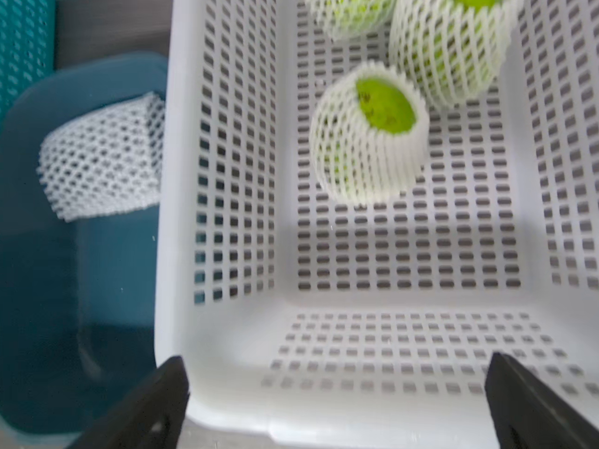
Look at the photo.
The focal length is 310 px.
If the image were rotated by four quarter turns, would the white basket seen at x=396, y=416 sit on the left or right?
Answer: Right
Which way should the blue tray seen at x=59, y=319 slide to reach the nearer side edge of the photo, right or left?
Answer: Left
To get the white basket seen at x=396, y=416 out of the picture by the longest sideways route, do I slide it right or left?
Answer: Left
